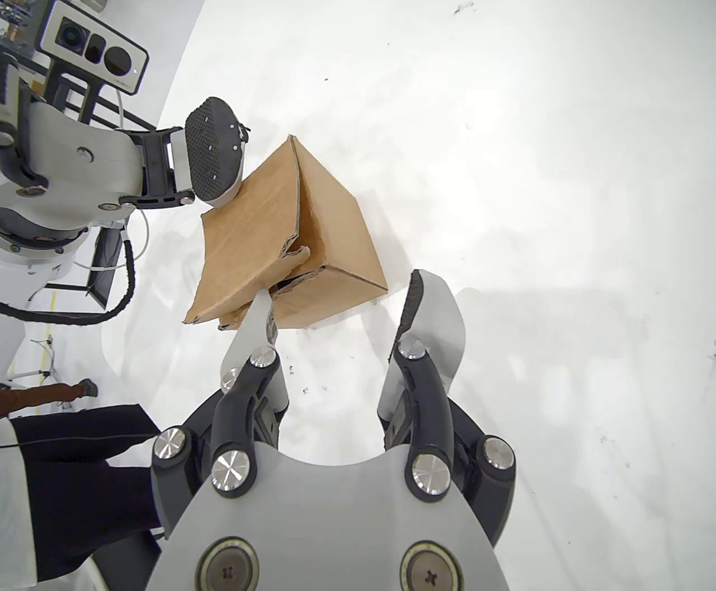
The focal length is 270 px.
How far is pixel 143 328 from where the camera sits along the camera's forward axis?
0.331 meters

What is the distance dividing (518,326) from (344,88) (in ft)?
0.733

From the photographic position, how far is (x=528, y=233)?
147 mm

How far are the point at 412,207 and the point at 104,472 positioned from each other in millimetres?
821

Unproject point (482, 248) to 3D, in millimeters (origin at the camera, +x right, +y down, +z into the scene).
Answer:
(83, -22, 158)

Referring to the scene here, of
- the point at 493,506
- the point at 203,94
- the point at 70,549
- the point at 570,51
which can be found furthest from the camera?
the point at 70,549

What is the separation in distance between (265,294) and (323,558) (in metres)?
0.099

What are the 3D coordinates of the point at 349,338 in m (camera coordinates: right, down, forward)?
(0.004, 0.038, 0.195)

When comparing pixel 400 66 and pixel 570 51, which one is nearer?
pixel 570 51

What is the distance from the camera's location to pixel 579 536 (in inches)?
4.71

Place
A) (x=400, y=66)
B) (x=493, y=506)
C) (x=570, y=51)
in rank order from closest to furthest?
(x=493, y=506) < (x=570, y=51) < (x=400, y=66)

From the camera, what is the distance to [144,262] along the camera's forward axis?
0.344 meters

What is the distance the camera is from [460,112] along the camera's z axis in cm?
17.1

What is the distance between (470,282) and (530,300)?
0.108 ft

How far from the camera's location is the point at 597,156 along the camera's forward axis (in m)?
0.133

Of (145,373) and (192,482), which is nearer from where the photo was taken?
(192,482)

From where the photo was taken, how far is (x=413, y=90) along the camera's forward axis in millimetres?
189

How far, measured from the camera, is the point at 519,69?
6.11 inches

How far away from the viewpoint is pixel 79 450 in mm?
554

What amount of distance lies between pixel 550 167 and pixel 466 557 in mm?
181

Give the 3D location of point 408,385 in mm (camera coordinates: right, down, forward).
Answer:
(18, 29, 76)

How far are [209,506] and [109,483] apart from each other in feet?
2.558

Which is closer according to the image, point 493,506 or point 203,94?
point 493,506
